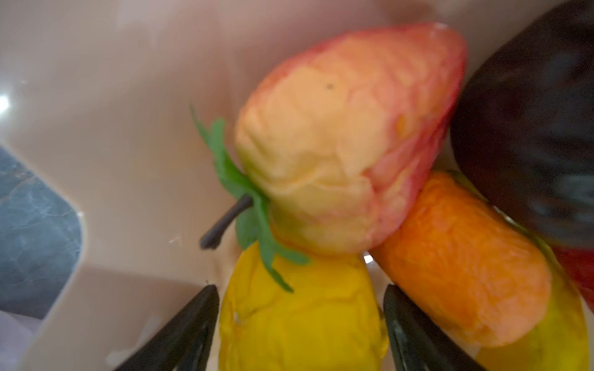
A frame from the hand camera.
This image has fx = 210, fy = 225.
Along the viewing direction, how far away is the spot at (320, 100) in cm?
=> Around 5.3 centimetres.
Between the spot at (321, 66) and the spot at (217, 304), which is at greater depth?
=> The spot at (217, 304).
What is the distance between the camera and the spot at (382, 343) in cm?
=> Around 8.1 centimetres.
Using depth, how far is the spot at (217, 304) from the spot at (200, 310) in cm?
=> Around 1.7 centimetres.
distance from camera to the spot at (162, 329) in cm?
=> Around 6.7 centimetres.
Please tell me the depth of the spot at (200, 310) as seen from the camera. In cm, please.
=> Around 7.9 centimetres.
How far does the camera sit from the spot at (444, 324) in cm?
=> Around 7.6 centimetres.
